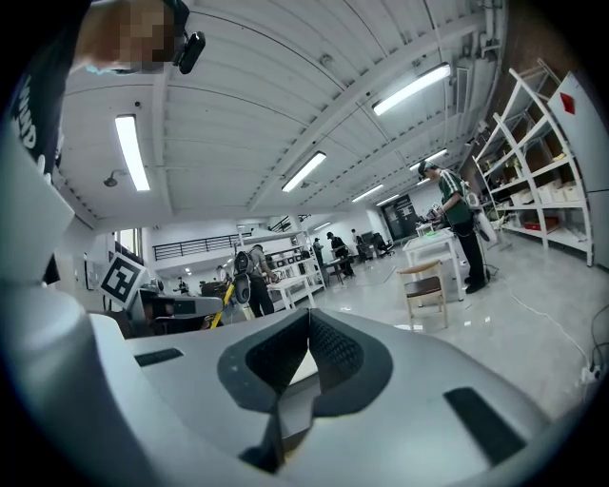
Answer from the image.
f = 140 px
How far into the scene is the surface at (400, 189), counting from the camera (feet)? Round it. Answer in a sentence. I'd say 14 feet.
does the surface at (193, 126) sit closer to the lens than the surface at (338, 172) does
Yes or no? yes
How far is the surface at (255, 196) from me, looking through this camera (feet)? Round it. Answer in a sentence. Its depth is about 11 feet.
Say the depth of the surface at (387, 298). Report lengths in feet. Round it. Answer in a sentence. Its depth is about 7 feet.
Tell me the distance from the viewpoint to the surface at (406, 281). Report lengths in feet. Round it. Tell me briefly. About 8 feet.
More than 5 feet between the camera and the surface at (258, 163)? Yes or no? yes
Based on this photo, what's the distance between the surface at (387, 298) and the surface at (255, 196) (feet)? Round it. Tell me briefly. Looks like 12 feet.
